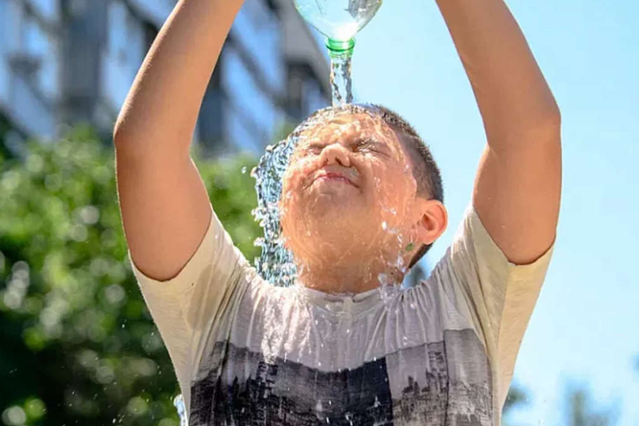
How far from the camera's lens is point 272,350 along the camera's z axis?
2.74 metres

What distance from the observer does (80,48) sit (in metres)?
23.0

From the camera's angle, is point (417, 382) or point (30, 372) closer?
point (417, 382)

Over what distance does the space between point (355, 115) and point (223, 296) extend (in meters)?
0.54

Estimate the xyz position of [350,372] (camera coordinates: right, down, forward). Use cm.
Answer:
(6, 33, 269)

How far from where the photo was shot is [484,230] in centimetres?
283

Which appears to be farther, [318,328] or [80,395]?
[80,395]

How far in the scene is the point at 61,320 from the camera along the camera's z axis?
1100cm

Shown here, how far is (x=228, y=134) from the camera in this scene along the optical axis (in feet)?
92.3

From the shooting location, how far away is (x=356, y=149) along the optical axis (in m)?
2.96

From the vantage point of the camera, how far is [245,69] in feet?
101

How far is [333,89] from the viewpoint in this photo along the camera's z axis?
3391mm

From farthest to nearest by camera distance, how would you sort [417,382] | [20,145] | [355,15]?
1. [20,145]
2. [355,15]
3. [417,382]

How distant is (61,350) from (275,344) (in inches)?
334

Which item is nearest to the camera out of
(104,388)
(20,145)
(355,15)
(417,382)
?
(417,382)

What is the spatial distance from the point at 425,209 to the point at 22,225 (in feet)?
29.6

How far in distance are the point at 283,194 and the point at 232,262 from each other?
20 centimetres

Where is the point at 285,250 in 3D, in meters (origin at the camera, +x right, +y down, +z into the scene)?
(-0.08, 0.09, 3.25)

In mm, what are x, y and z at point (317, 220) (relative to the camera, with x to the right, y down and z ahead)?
(-4, 17, 2850)

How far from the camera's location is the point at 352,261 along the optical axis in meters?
2.94

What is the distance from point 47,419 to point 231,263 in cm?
795

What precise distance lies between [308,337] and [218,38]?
65 centimetres
